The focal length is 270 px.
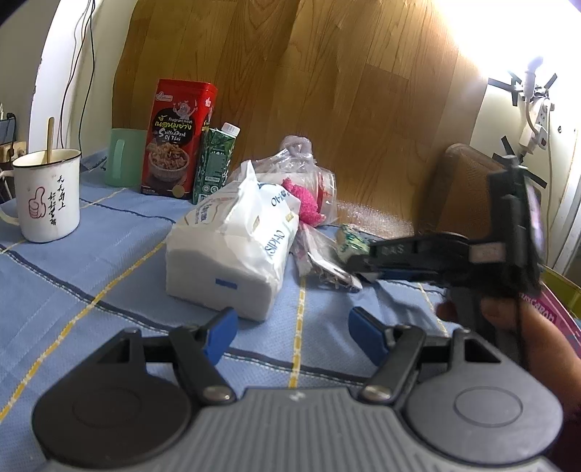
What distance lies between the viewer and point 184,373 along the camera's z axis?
0.219ft

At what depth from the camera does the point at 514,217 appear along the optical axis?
127 mm

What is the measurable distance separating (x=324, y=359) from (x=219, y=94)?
0.479 metres

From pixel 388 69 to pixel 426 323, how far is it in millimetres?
441

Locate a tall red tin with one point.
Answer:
(179, 138)

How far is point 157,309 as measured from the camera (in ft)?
0.578

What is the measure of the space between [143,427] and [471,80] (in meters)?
0.653

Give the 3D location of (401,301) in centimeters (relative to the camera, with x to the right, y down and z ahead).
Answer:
(11.6, 5.9, 27.9)

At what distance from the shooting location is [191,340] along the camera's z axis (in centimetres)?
8.5

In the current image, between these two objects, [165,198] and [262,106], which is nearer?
[165,198]

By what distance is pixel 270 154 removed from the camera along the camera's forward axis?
48.6 cm

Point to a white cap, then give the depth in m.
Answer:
(230, 129), 0.372 m

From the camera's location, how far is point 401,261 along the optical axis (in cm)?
20.1

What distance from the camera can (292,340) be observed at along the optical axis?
18.9 centimetres

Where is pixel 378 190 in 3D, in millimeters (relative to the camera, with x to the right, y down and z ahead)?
(161, -113, 509)

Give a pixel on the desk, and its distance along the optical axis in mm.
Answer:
(90, 276), 179 mm

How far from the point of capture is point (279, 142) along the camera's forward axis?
1.563 feet

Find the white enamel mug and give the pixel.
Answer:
(49, 199)

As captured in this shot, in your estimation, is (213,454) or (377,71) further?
(377,71)

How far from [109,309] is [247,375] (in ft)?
0.366

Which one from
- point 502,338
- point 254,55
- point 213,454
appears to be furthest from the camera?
point 254,55
